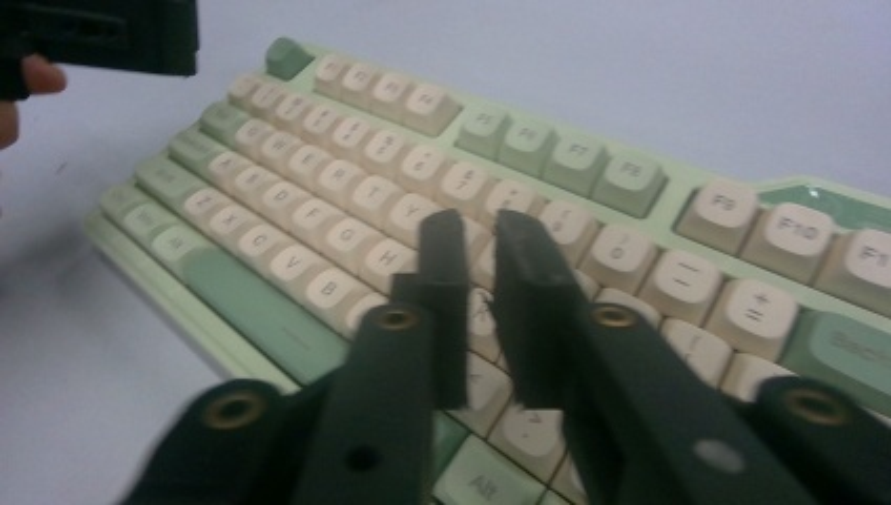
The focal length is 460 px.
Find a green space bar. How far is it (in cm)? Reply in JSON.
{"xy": [293, 337], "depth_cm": 14.1}
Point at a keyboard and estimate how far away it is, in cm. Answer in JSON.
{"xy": [255, 226], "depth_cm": 17.1}
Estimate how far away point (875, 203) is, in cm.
13.3
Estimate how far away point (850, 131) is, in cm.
18.9
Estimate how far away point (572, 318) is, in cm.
7.4
